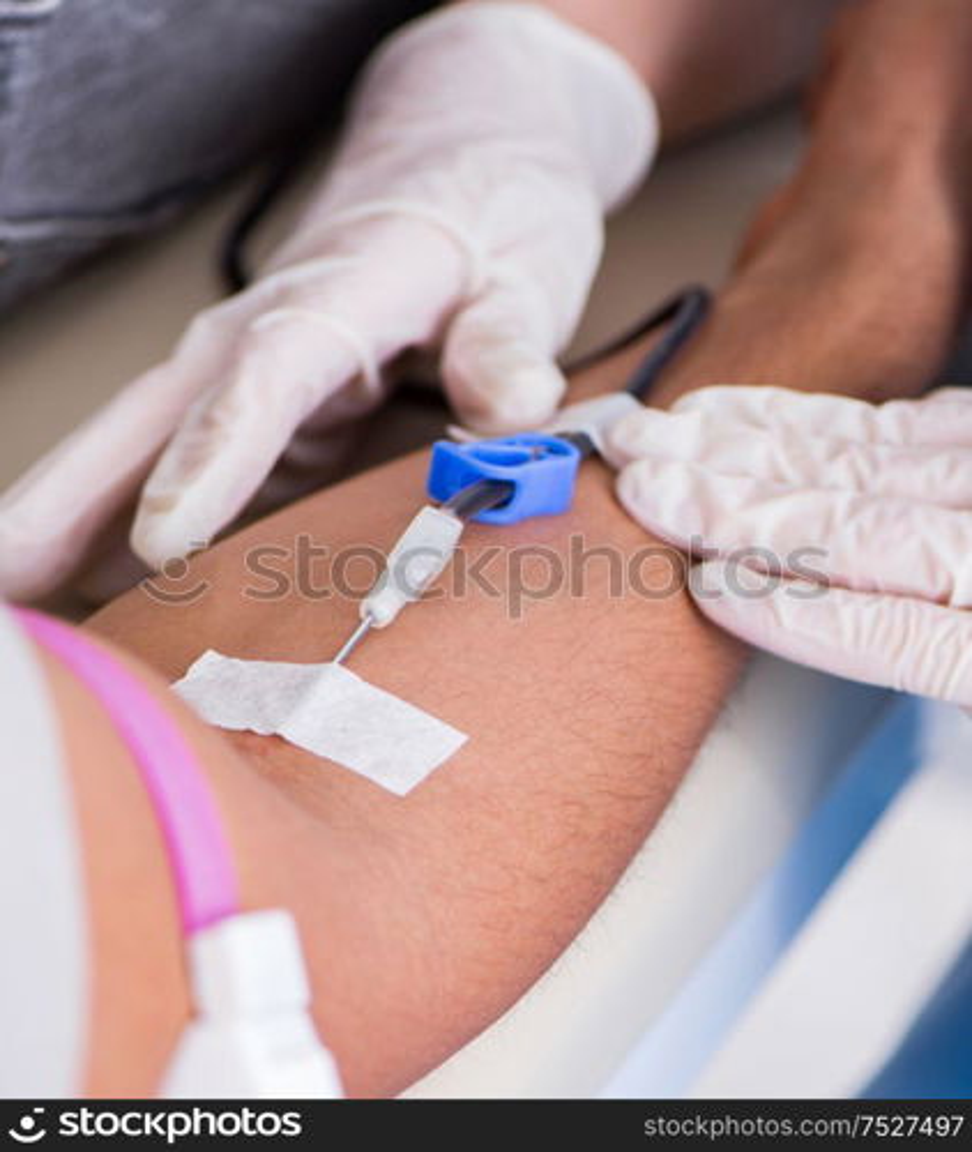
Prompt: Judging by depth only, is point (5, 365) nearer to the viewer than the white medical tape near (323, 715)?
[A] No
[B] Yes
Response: A

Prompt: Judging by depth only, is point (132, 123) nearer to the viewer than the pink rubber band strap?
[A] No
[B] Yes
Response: A

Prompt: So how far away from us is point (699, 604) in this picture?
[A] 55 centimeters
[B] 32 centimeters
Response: A

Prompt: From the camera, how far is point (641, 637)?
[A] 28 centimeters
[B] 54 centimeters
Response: B

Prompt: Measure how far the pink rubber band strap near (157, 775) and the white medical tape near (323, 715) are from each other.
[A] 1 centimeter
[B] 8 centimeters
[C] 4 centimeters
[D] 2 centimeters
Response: B

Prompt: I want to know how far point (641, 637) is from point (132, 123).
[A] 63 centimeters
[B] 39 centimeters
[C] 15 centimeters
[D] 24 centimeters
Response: D

